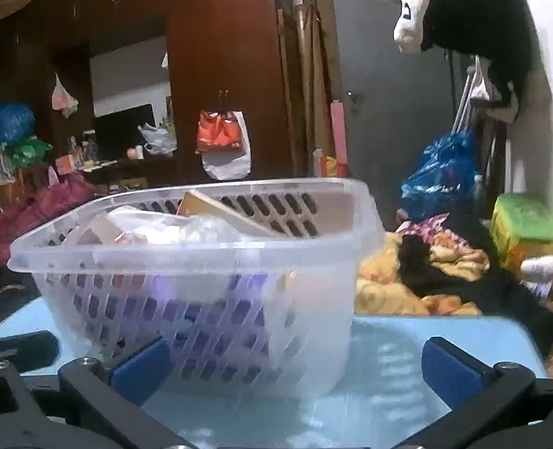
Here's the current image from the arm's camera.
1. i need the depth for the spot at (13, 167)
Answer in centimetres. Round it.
260
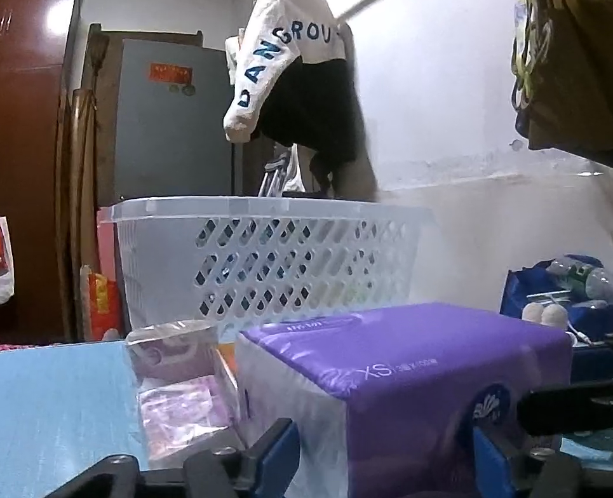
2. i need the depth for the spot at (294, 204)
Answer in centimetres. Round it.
35
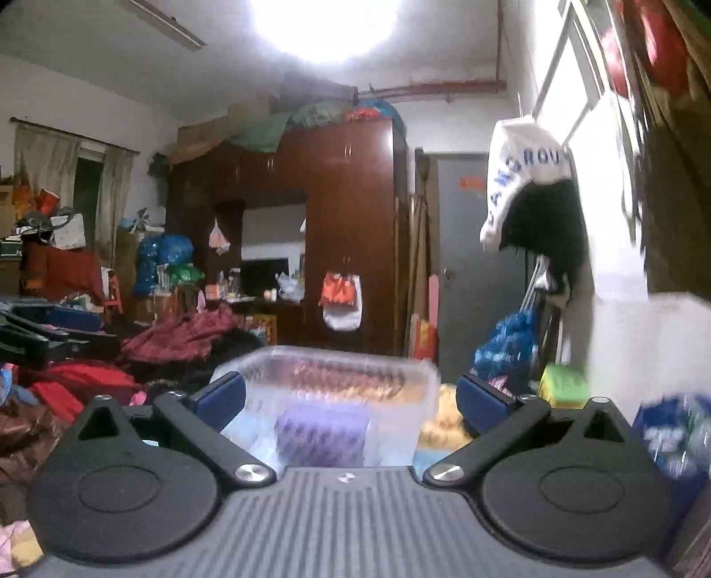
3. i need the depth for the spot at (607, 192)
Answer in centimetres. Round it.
86
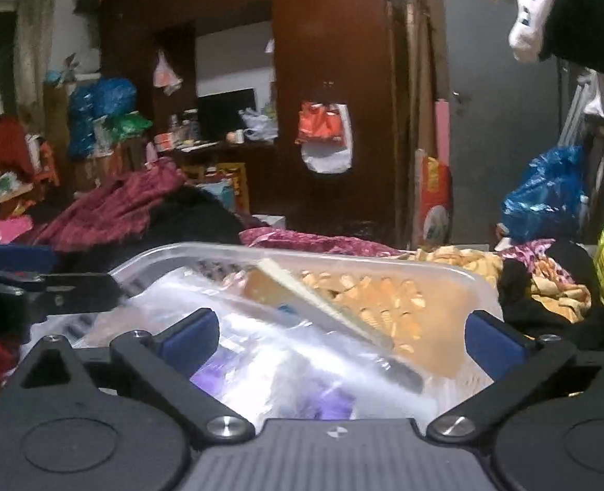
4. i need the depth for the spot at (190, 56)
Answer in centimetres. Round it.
309
